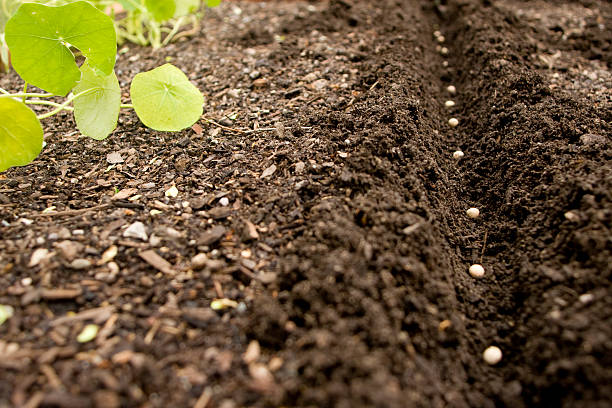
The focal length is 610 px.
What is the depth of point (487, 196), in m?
0.501
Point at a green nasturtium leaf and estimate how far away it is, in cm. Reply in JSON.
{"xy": [97, 103], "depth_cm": 50.4}
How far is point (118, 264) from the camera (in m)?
0.404
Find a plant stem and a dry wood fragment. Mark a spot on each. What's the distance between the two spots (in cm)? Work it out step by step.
Plant stem: pixel (63, 105), depth ≈ 49.0 cm
Dry wood fragment: pixel (70, 211), depth ≈ 44.1 cm
Difference in the image plane ≈ 8.8 cm
Depth difference = 49.0 - 44.1 = 4.9 cm
Total distance = sqrt(difference in the image plane^2 + depth difference^2) = sqrt(8.8^2 + 4.9^2) = 10.1 cm
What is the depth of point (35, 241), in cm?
41.0
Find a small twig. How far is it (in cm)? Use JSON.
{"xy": [246, 130], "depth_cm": 52.5}
